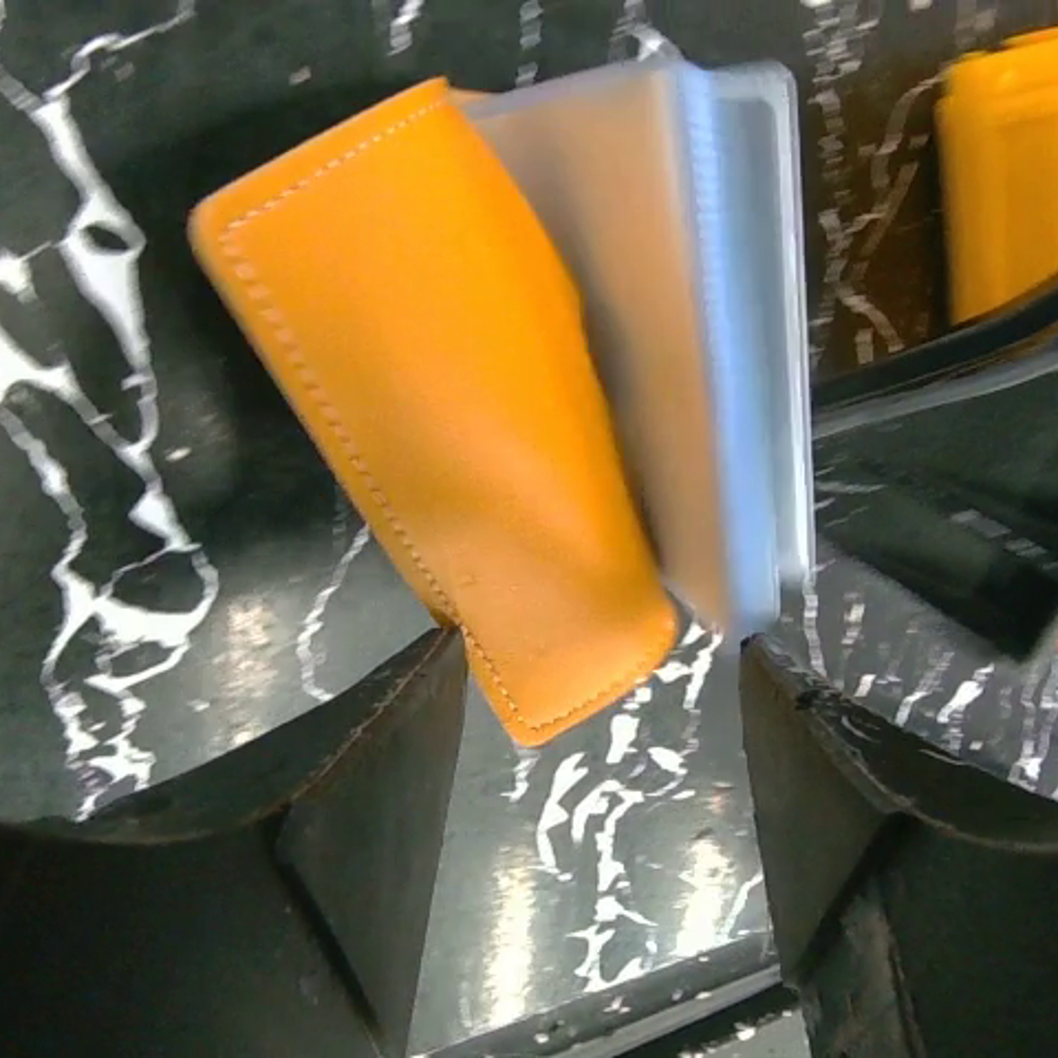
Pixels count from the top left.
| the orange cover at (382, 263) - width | 5cm |
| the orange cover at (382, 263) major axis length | 11cm |
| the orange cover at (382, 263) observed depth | 13cm |
